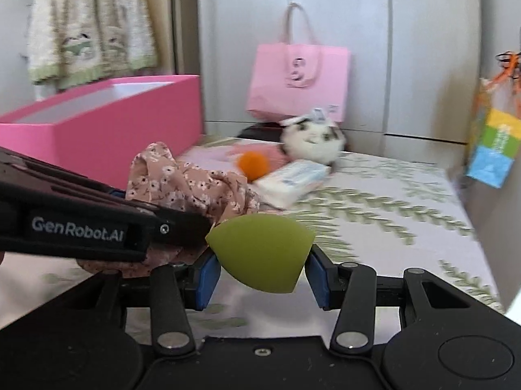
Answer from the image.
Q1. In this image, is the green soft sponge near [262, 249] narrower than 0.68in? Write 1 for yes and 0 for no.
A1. 0

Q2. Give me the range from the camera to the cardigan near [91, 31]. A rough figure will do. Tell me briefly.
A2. 35in.

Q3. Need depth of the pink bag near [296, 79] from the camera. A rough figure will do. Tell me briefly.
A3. Estimated at 36in.

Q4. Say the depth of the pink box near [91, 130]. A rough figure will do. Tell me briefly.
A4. Maybe 10in.

